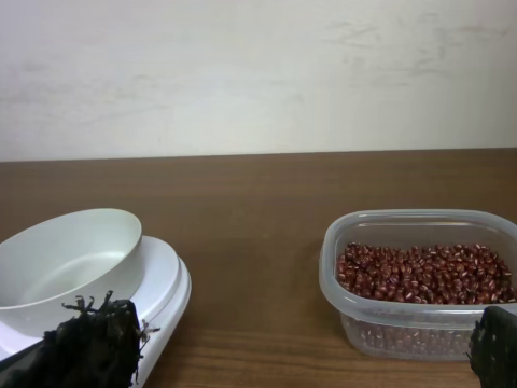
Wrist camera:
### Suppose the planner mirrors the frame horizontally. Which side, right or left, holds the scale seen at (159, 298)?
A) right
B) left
A

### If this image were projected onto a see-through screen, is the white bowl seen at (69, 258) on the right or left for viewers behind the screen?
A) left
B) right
B

